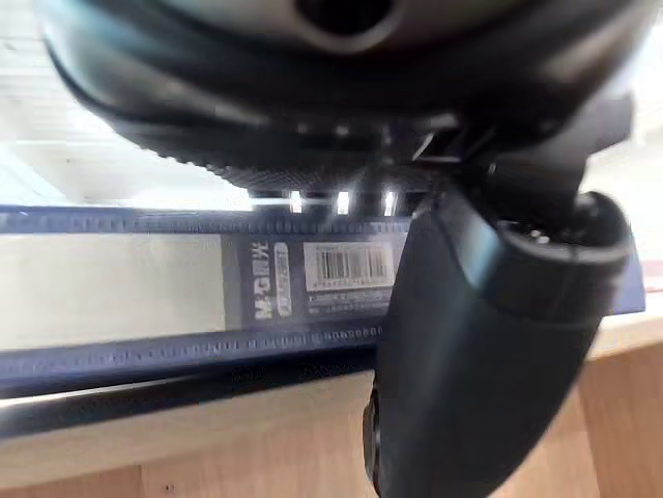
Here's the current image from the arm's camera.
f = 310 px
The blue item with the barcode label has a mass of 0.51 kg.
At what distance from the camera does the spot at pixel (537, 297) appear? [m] ~0.042 m
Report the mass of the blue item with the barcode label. Its mass is 0.51 kg.
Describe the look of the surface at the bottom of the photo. Light brown, wood-like surface
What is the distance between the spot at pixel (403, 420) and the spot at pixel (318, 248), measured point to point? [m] ~0.047 m
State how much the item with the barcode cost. I can't tell its price from the photo.
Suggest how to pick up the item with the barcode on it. Grip it firmly by its edges
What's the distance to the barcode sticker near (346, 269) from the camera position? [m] ~0.086 m
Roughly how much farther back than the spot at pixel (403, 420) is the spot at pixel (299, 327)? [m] ~0.021 m
